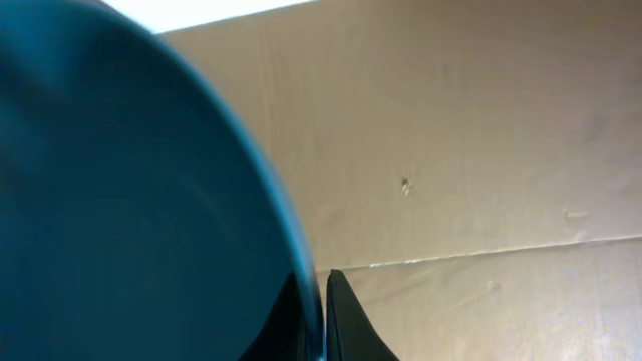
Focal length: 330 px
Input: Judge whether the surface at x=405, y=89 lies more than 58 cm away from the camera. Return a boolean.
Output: false
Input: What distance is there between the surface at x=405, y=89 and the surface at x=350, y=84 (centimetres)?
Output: 8 cm
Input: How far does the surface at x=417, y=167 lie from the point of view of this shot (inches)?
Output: 19 in
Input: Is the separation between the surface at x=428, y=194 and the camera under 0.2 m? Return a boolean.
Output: false
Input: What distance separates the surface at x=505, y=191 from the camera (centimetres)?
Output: 45 cm
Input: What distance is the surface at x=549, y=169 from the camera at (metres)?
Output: 0.44 m
